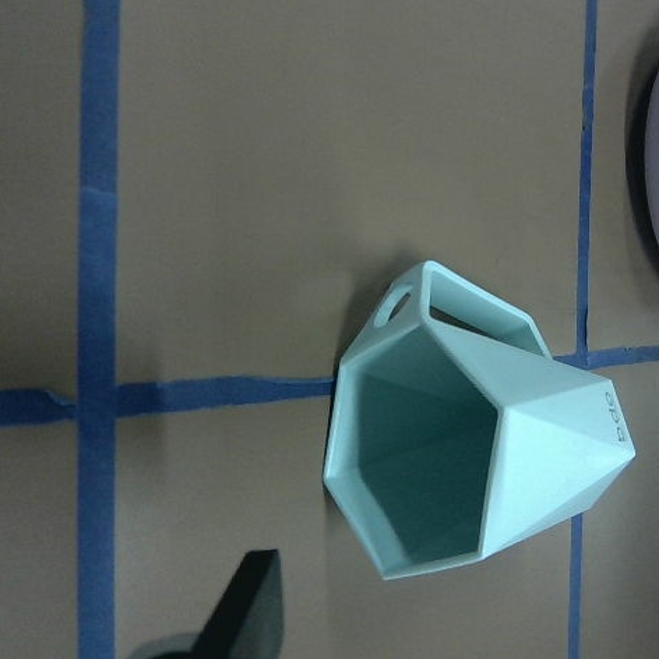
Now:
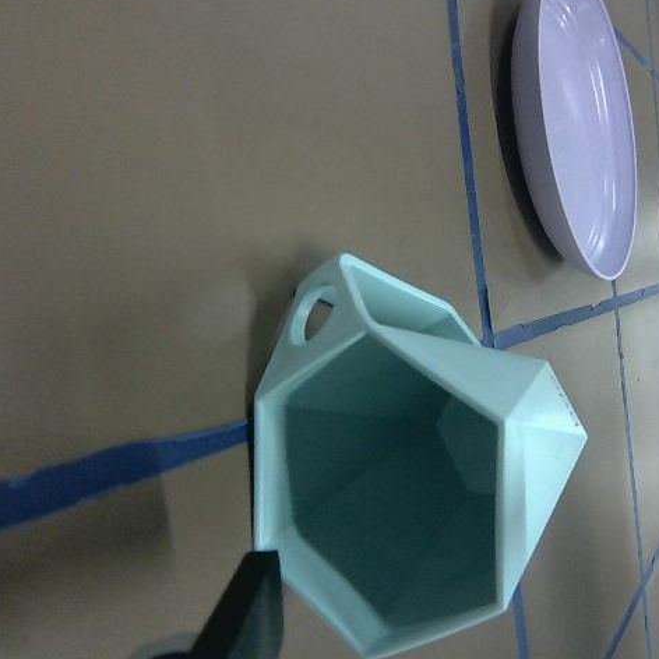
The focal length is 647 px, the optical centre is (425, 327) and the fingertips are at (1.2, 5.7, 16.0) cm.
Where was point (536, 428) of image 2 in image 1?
[552, 427]
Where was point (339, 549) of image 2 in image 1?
[390, 496]
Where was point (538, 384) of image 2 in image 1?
[578, 394]
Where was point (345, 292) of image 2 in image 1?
[418, 291]
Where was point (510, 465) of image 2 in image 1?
[506, 448]
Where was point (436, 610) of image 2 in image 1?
[444, 554]
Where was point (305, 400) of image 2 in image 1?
[378, 372]
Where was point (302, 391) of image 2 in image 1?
[374, 364]
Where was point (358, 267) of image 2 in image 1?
[440, 273]
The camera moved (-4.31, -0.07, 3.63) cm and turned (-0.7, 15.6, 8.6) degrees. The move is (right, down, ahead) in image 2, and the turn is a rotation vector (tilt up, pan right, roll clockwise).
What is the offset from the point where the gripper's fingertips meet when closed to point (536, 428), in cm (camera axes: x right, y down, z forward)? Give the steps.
Match in image 1: (552, 427)
Lens distortion: small
Without the rotation = (552, 427) rotated by (0.7, -15.6, -8.6) degrees = (387, 411)
Disparity in x = 387 - 536 = -149 px
Pixels from centre = 387 - 425 = -38 px
Depth = (focal length * move right - pixels from centre * move ahead) / disparity = (647 * (-4.31) - (-38) * 3.63) / (-149) = (-2788.57 - (-137.94)) / (-149) = -2650.63 / (-149) = 17.8 cm
Right of the camera = (x - centre x) * depth / focal length = (536 - 425) * 17.8 / 647 = 3.1 cm
Down from the camera = (y - centre y) * depth / focal length = (428 - 327) * 17.8 / 647 = 2.8 cm
Offset = (right, down, depth) - fingertips = (3.1, 2.8, 17.8) - (1.2, 5.7, 16.0) = (1.9, -2.9, 1.8) cm
Between the fingers? no
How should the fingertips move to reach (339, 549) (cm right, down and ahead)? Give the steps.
Match in image 1: (390, 496)
Lens distortion: small
Without the rotation = (390, 496) rotated by (0.7, -15.6, -8.6) degrees = (234, 513)
Disparity in x = 234 - 339 = -105 px
Pixels from centre = 234 - 425 = -191 px
Depth = (focal length * move right - pixels from centre * move ahead) / disparity = (647 * (-4.31) - (-191) * 3.63) / (-105) = (-2788.57 - (-693.33)) / (-105) = -2095.24 / (-105) = 20.0 cm
Right of the camera = (x - centre x) * depth / focal length = (339 - 425) * 20.0 / 647 = -2.7 cm
Down from the camera = (y - centre y) * depth / focal length = (549 - 327) * 20.0 / 647 = 6.9 cm
Offset = (right, down, depth) - fingertips = (-2.7, 6.9, 20.0) - (1.2, 5.7, 16.0) = (-3.9, 1.2, 4.0) cm
Between the fingers? no
